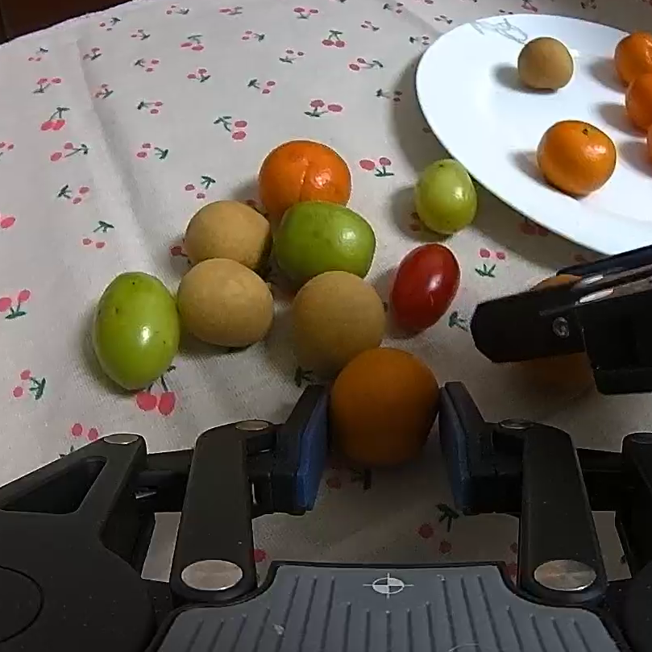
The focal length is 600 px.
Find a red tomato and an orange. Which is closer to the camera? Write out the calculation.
Red tomato: pixel (425, 285), depth ≈ 19.0 cm
Orange: pixel (384, 414), depth ≈ 14.0 cm
Depths: 14.0 < 19.0
Closer to the camera: orange
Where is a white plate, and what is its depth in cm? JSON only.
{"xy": [469, 100], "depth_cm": 27.6}
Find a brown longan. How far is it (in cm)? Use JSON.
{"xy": [545, 63], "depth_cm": 28.5}
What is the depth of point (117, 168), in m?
0.231
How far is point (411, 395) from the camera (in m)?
0.142
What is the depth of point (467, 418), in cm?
12.3
